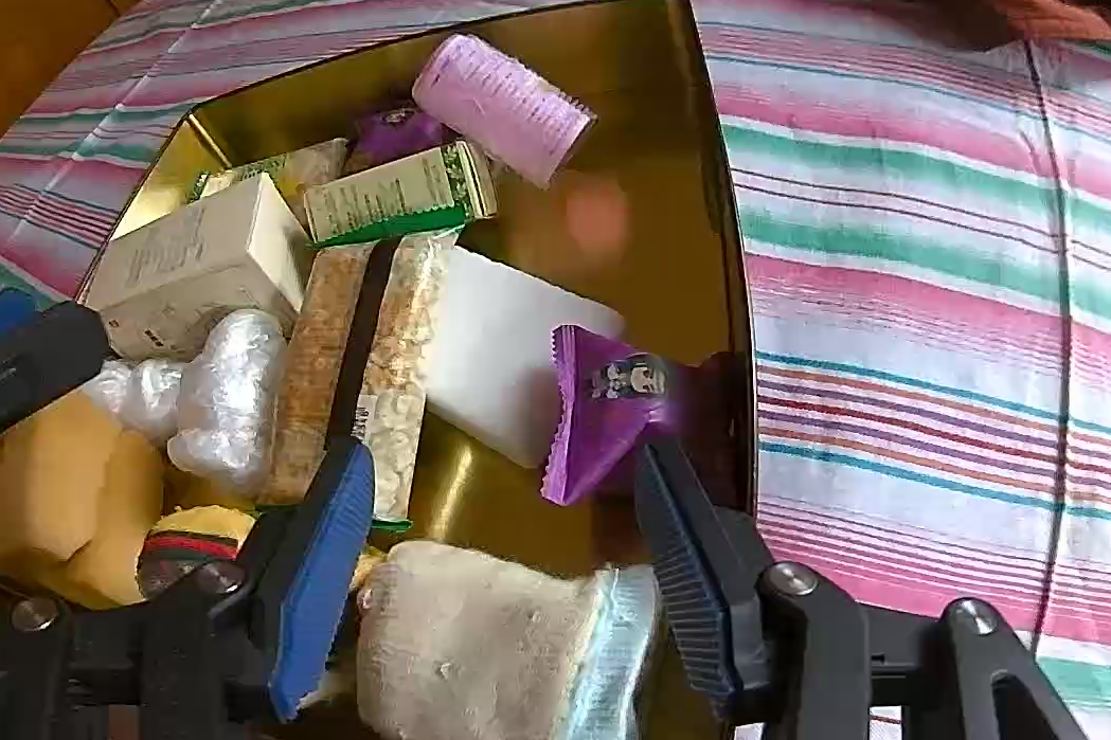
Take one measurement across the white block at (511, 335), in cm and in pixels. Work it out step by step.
Actual span ~ 5.7 cm
Endpoints: (464, 431), (540, 279)
Span in the image = sqrt((540 - 464)**2 + (431 - 279)**2) = 170 px
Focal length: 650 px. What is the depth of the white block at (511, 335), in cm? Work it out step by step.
Distance = focal length * actual span / span in the image = 650 * 5.7 / 170 = 21.8 cm
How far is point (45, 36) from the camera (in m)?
0.747
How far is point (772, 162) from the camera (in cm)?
24.6
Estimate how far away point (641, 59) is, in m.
0.271
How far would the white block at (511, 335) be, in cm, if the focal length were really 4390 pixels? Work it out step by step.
Distance = focal length * actual span / span in the image = 4390 * 5.7 / 170 = 147.2 cm
